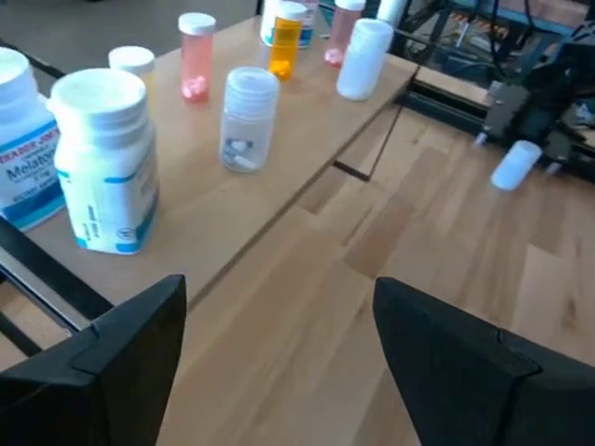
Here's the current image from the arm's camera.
Q: In this image, is the yellow bottle at (283, 20) less than 0.5 m from the tips of the fingers?
A: Yep.
Q: After going 0.04 m forward, am I still short of the white-capped bottle at (107, 167)?
A: Yep.
Q: How would you describe where the white cap at (195, 22) is, relative to the fingers, on all three gripper axes in m?
A: Left by 0.052 m / up by 0.096 m / forward by 0.229 m.
Q: Side offset from my fingertips to the white-capped bottle at (107, 167) in m?
A: Left by 0.072 m.
